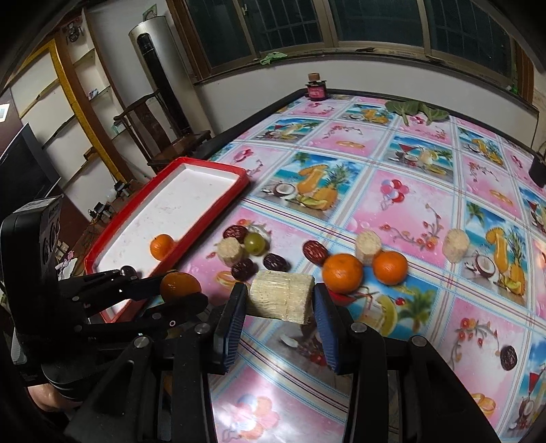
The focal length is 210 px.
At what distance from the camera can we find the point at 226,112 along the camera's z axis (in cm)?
175.9

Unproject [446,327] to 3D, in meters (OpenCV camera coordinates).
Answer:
(0.156, 0.087, 0.133)

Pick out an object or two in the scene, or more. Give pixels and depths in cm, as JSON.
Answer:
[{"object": "pale sugarcane chunk", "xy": [281, 299], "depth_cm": 11.0}, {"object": "fruit-print tablecloth", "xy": [392, 211], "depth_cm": 22.8}, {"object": "small jar", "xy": [316, 88], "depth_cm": 50.2}, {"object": "wooden chair", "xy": [164, 136], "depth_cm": 142.7}]

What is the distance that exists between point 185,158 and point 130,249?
213 millimetres

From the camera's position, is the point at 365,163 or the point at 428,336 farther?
the point at 365,163

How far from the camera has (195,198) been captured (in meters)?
0.33

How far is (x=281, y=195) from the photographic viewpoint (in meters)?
0.29

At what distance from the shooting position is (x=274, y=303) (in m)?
0.11

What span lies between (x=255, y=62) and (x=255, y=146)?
1419 millimetres

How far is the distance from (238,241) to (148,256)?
0.497ft

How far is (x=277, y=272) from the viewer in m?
0.12

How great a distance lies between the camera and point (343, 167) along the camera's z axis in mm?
301

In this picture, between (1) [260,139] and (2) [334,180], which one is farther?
(1) [260,139]

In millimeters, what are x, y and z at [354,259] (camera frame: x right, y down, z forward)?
(66, 22, 175)

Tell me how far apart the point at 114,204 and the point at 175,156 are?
81.1 cm

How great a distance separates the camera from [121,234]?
0.33 metres

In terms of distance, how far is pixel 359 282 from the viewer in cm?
17.2

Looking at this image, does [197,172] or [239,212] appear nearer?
[239,212]
